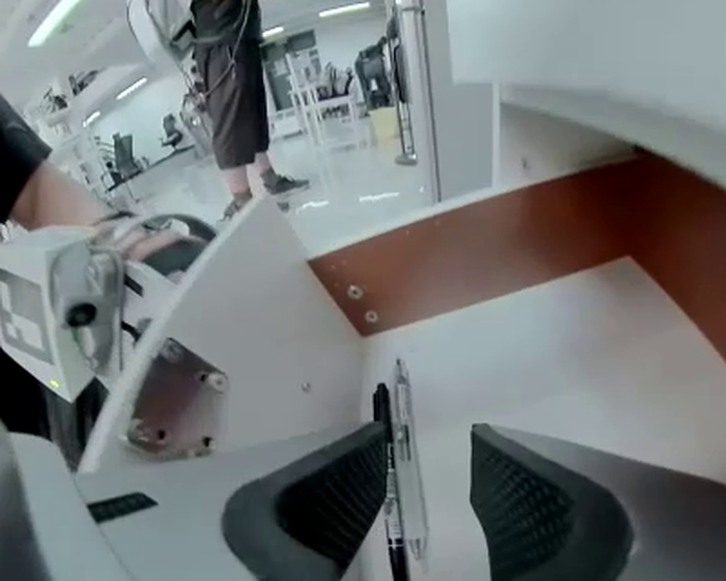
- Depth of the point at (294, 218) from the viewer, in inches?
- 54.5in or so.
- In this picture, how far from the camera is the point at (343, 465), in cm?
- Somewhere near 7.8cm.
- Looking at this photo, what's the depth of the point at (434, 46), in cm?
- Estimated at 66.4cm.
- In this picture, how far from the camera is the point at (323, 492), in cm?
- 6.9cm from the camera.
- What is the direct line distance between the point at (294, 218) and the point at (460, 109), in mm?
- It comes to 916mm.
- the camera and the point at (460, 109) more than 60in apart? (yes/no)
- no
